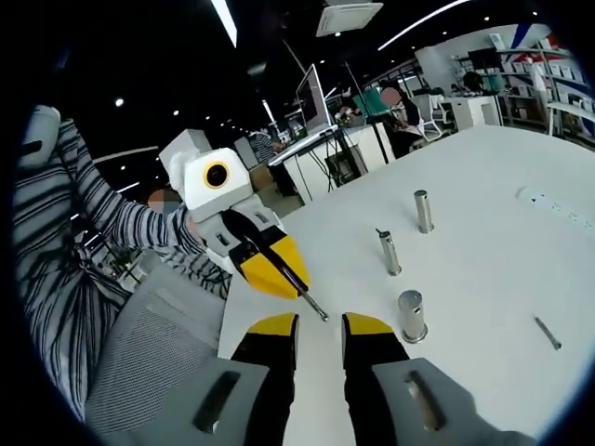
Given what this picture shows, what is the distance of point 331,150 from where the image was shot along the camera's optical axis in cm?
195.2

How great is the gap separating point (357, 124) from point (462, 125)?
1.94 meters

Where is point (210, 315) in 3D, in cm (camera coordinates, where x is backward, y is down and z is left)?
(-31.1, 16.6, 18.7)

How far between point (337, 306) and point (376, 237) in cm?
13.9

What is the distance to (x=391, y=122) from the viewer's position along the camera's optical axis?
6.497 feet

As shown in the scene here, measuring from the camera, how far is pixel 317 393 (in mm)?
142

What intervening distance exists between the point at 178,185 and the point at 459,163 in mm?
582

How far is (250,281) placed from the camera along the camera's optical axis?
0.14 metres

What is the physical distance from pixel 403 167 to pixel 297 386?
57.3cm

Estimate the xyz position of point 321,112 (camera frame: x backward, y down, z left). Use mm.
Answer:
(-608, -404, -40)

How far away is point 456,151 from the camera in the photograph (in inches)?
17.52

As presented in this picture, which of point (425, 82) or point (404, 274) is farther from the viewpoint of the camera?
point (425, 82)

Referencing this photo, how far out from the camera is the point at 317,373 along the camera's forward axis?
6.44 inches

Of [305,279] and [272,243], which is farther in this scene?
[272,243]

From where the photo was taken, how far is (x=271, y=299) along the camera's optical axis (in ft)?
0.98

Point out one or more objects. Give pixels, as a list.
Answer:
- thin cotter pin (309, 299)

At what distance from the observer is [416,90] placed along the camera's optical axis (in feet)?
12.62

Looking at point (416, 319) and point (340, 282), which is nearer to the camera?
point (416, 319)
